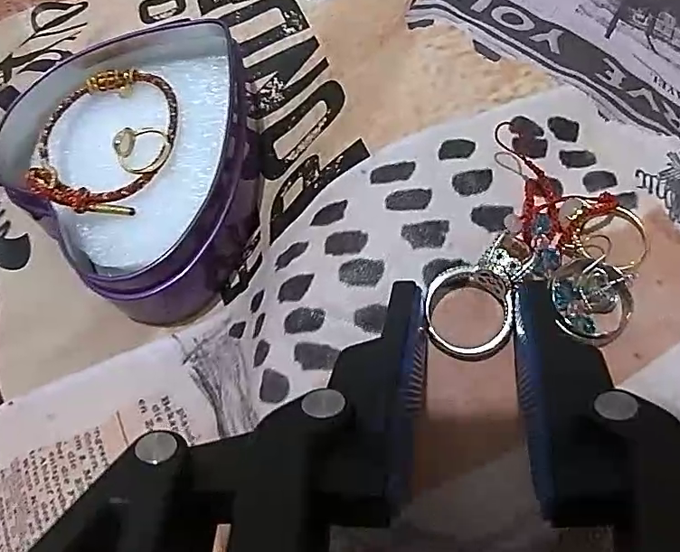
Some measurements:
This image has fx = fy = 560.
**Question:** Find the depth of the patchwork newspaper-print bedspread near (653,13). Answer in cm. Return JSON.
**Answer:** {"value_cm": 19.1}

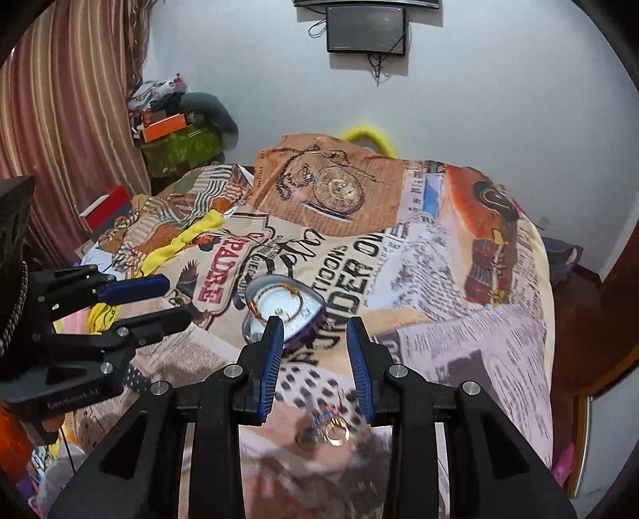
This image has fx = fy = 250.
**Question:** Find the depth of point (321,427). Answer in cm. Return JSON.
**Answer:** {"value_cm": 17.8}

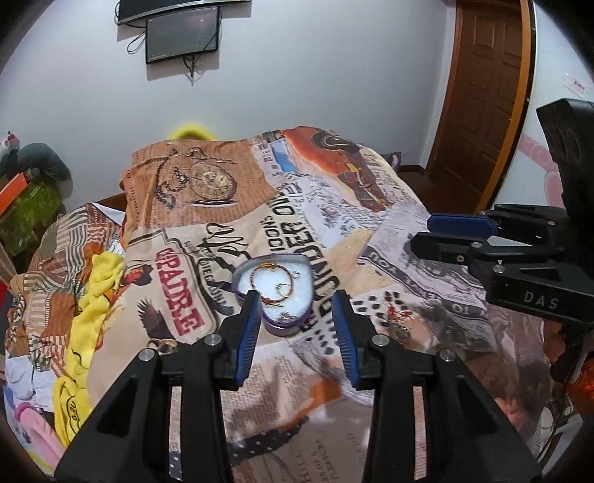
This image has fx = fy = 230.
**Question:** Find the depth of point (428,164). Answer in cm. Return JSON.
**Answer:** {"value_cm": 190.4}

